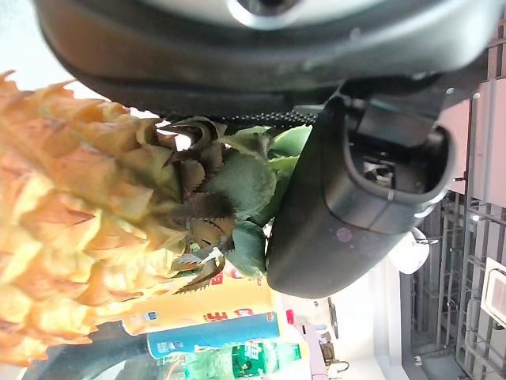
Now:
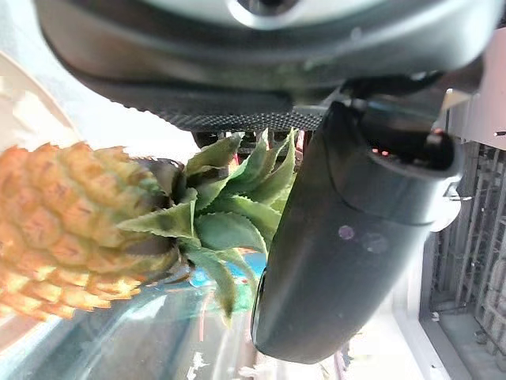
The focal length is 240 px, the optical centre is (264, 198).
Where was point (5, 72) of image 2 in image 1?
out of view
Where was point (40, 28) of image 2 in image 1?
on the gripper
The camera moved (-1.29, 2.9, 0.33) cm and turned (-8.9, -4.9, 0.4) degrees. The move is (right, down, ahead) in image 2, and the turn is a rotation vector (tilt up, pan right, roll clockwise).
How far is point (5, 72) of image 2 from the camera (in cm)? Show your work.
In image 1: out of view, so can't triangulate
Depth by eye ~ 15.9 cm
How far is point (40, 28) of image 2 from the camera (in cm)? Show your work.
In image 1: it moves with the camera, so can't triangulate
Depth by eye ~ 4.4 cm
